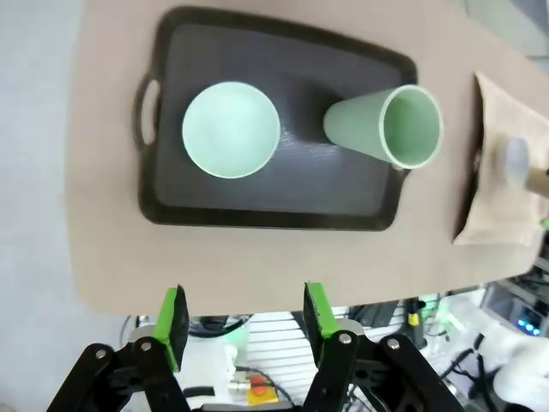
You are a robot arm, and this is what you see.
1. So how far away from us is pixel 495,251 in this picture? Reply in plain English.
63.6 cm or so.
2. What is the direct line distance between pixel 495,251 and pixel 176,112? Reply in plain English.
roughly 77.3 cm
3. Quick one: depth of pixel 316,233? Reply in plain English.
Depth: 48.8 cm.
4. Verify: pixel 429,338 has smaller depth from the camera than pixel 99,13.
Nope
